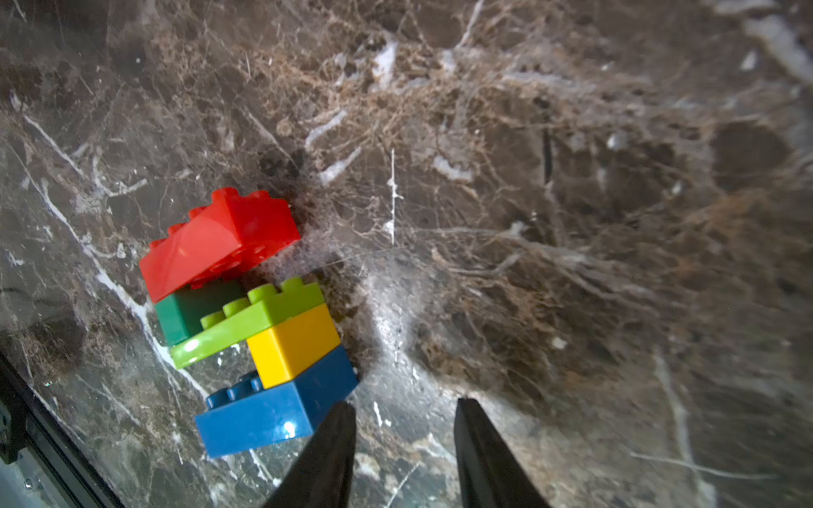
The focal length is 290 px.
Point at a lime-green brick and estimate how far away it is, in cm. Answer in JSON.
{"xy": [244, 316], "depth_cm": 10.8}
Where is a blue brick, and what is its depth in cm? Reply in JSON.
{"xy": [252, 417], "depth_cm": 11.2}
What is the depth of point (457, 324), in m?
0.11
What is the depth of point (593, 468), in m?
0.10
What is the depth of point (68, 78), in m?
0.19
